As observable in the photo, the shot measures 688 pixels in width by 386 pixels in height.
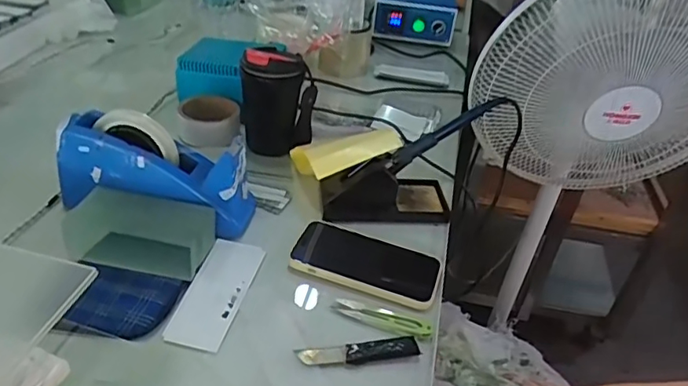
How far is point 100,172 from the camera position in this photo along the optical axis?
2.018 feet

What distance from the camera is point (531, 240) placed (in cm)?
115.4

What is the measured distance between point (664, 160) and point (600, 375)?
100.2 cm

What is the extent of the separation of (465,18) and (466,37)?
39 mm

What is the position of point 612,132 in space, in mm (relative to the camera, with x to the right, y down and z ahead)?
(404, -90, 841)

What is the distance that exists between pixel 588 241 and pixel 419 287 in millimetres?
1115

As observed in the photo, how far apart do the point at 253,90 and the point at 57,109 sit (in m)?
0.437

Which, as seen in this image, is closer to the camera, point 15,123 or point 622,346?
point 15,123

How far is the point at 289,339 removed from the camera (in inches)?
20.83

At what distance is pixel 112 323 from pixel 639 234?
4.445 ft

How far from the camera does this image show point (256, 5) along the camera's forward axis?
93.1cm

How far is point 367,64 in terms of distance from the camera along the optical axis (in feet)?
3.406

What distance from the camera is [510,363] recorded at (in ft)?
3.500

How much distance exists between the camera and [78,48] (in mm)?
1031

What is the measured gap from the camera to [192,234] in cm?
57.6

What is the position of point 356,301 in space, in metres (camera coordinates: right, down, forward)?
(0.013, 0.113, 0.581)

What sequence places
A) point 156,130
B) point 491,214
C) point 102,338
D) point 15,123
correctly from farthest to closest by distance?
1. point 491,214
2. point 15,123
3. point 156,130
4. point 102,338

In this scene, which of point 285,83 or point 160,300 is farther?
point 285,83

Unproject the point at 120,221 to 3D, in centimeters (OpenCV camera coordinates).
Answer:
(-22.7, 2.9, 56.9)

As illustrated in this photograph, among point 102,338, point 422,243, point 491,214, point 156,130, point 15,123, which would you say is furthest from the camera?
point 491,214

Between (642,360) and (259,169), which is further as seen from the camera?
(642,360)

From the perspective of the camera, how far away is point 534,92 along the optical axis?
0.928 metres

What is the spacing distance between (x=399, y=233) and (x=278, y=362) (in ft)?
0.793
